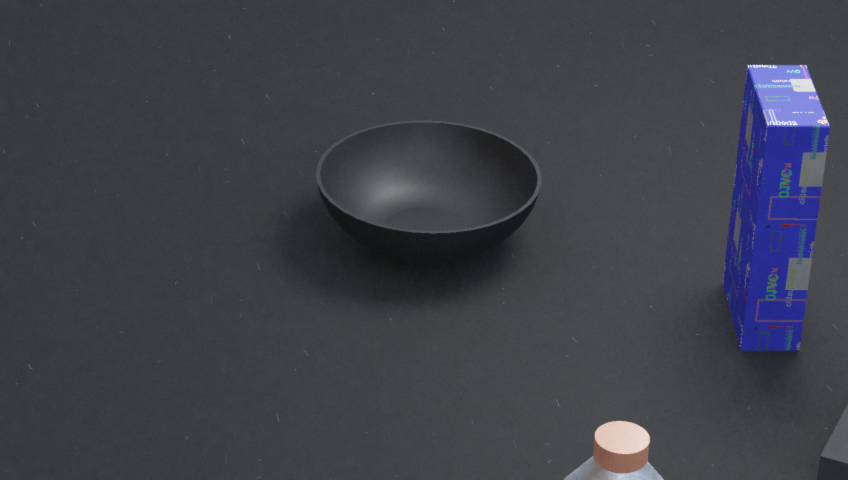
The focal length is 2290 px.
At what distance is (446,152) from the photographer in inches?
68.44

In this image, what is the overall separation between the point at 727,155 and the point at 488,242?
0.906 feet

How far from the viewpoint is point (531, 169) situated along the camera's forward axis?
1.69m

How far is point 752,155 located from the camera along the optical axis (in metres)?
1.53

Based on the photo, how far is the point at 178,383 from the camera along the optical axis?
1523 mm

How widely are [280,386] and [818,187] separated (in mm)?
378

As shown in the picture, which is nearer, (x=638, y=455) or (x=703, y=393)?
(x=638, y=455)

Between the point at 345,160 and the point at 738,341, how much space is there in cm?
32.9

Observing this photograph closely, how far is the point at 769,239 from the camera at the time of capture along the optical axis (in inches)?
60.13

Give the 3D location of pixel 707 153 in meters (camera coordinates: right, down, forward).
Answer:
(0.224, -0.068, 1.810)

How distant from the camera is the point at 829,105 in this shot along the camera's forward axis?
1.89 metres

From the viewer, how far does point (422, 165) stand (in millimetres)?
1738

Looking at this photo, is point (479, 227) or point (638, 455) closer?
point (638, 455)

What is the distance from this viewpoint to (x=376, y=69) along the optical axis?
191.7 centimetres

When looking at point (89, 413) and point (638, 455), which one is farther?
point (89, 413)

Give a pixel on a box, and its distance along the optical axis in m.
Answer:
(774, 206), 1.514 m

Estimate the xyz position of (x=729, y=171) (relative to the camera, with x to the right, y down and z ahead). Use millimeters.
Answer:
(238, -53, 1786)

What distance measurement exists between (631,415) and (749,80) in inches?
9.50
